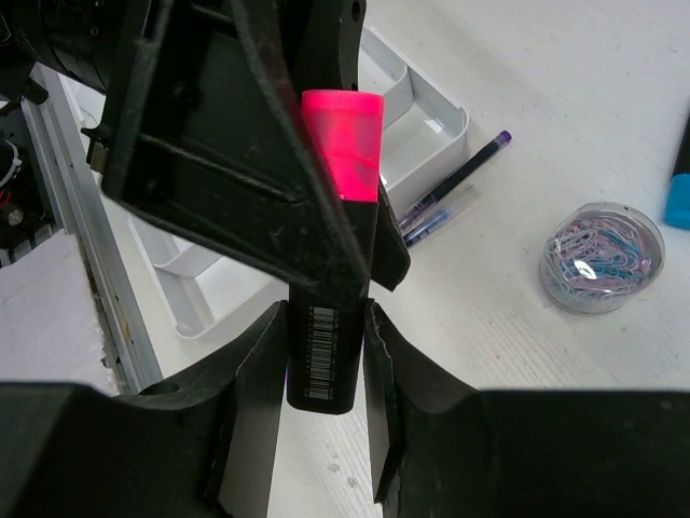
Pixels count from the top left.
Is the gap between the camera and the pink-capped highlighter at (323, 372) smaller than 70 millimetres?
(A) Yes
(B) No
(B)

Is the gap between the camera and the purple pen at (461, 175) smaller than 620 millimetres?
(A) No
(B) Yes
(B)

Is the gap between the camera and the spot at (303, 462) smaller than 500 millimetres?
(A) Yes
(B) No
(A)

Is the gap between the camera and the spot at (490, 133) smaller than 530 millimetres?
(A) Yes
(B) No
(A)

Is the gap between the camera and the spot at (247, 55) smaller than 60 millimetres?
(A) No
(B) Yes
(A)

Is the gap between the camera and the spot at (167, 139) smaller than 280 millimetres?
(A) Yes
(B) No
(A)

